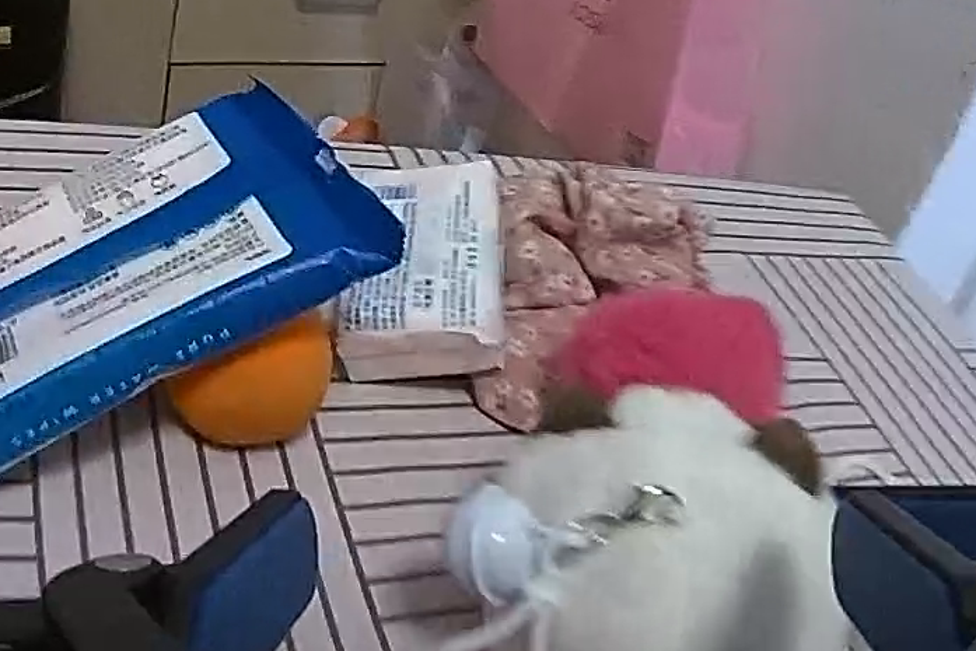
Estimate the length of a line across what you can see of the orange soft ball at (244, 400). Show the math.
True span ≈ 3.7 cm
Edge pixels: (188, 427), (332, 360)
Apparent span = √((332 − 188)² + (427 − 360)²) = 159 px
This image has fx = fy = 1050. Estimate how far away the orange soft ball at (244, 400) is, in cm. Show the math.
Depth = focal length × true span ÷ apparent span = 1050 × 3.7 ÷ 159 = 24.4 cm
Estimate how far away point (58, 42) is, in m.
0.755
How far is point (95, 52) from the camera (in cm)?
99.1
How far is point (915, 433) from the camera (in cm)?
34.1
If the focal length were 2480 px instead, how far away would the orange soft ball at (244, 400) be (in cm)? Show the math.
Depth = focal length × true span ÷ apparent span = 2480 × 3.7 ÷ 159 = 57.7 cm
